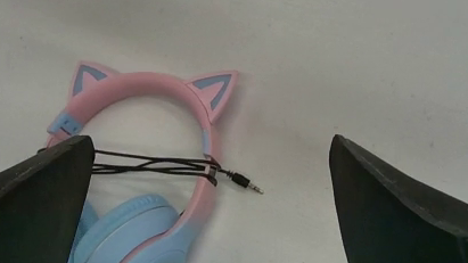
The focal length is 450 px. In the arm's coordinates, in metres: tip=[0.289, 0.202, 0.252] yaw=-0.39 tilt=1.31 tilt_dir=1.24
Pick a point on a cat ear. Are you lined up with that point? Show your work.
Cat ear: pixel (214, 88)
Spot straight below the gripper: (294, 234)
Error right in the image: about -0.062 m
Error up in the image: about 0.127 m
Image right, in the arm's axes = (cos(yaw), sin(yaw)) = (cos(-0.39), sin(-0.39)) = (0.925, -0.380)
Image up, in the arm's axes = (-sin(yaw), cos(yaw)) = (0.380, 0.925)
Move = error right * image right + error up * image up = -0.062 * (0.925, -0.380) + 0.127 * (0.380, 0.925) = (-0.009, 0.141) m
Goal = tip + move = (0.289, 0.202) + (-0.009, 0.141) = (0.280, 0.343) m
Distance to move = sqrt((-0.009)^2 + 0.141^2) = 0.141 m
Lined up (within 0.02 m)? 0.141 >= 0.02, so no
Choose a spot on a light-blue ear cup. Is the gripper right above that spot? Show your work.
Light-blue ear cup: pixel (144, 216)
Spot straight below the gripper: (294, 234)
Error right in the image: about -0.103 m
Error up in the image: about 0.008 m
Image right, in the arm's axes = (cos(yaw), sin(yaw)) = (cos(-0.39), sin(-0.39)) = (0.925, -0.380)
Image up, in the arm's axes = (-sin(yaw), cos(yaw)) = (0.380, 0.925)
Move = error right * image right + error up * image up = -0.103 * (0.925, -0.380) + 0.008 * (0.380, 0.925) = (-0.092, 0.047) m
Goal = tip + move = (0.289, 0.202) + (-0.092, 0.047) = (0.197, 0.249) m
Distance to move = sqrt((-0.092)^2 + 0.047^2) = 0.103 m
Lined up (within 0.02 m)? 0.103 >= 0.02, so no
